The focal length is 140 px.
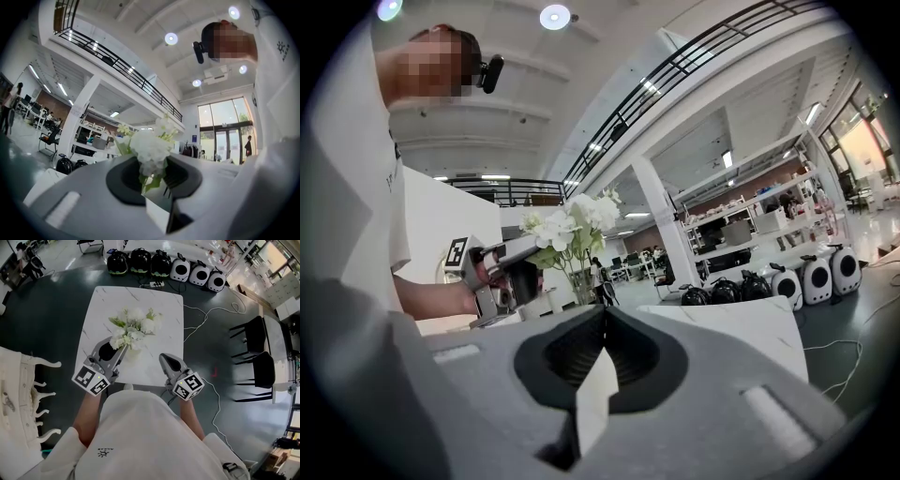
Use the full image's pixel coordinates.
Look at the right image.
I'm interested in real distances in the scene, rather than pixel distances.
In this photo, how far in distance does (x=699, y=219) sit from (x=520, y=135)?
20.076 feet

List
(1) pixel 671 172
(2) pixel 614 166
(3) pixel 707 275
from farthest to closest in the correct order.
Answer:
1. (1) pixel 671 172
2. (2) pixel 614 166
3. (3) pixel 707 275

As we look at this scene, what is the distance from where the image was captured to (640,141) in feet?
6.12

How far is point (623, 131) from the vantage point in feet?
8.03

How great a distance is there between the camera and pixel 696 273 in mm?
1615

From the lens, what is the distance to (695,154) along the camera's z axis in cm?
250.0

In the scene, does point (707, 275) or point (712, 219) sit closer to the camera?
point (712, 219)

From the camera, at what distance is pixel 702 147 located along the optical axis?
2.30 m

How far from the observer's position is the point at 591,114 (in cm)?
425.6

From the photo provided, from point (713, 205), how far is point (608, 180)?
17.260 ft

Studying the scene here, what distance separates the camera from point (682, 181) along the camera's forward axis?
3.69m

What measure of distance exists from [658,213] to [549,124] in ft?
17.24

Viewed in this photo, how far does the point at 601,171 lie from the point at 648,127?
1.12 metres

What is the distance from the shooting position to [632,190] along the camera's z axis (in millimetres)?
3640

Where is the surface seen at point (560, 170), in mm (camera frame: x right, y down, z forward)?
(-2085, -3349, 6620)

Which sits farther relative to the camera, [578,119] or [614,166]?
[578,119]

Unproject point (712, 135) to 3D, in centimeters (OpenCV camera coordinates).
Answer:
(208.5, -192.9, 195.8)
